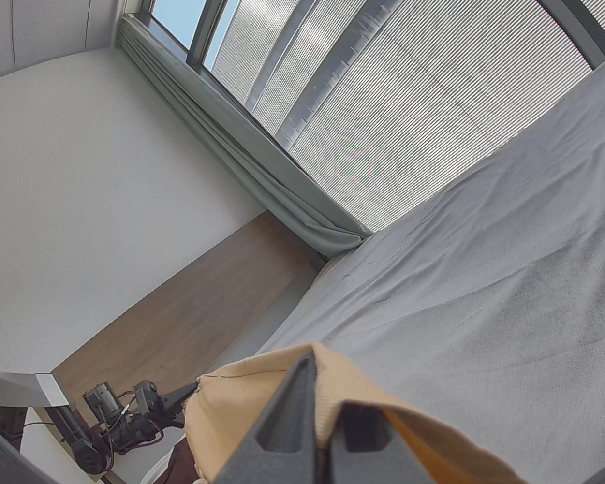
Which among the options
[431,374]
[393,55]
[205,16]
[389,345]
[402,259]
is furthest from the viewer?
[205,16]

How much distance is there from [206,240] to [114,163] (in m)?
0.68

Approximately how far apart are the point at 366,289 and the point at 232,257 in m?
0.76

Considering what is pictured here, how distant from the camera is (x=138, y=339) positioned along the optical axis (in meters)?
0.86

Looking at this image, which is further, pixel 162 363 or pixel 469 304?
pixel 162 363

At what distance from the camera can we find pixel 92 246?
933 millimetres

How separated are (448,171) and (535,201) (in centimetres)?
69.3

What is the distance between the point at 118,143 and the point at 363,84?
135.3cm

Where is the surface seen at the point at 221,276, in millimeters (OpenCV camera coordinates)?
(-383, 166, 1159)

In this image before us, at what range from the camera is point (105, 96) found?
1.25 metres

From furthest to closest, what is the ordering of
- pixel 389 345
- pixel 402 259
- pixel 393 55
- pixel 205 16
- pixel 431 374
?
pixel 205 16
pixel 393 55
pixel 402 259
pixel 389 345
pixel 431 374

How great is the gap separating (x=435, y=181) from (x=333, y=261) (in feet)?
2.14

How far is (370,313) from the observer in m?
0.55

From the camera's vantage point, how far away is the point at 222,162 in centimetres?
143.8

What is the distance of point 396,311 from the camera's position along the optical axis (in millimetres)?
475

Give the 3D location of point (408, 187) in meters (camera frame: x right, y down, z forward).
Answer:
(0.488, -0.247, 1.080)

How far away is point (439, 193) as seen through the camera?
0.89 m

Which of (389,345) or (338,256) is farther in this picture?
(338,256)

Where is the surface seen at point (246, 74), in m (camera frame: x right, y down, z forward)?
(-0.347, -0.985, 1.287)

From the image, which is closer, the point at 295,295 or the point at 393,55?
the point at 393,55

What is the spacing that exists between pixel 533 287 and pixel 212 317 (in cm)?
109.0

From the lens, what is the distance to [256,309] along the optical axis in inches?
45.72

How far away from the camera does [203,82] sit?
125.4cm
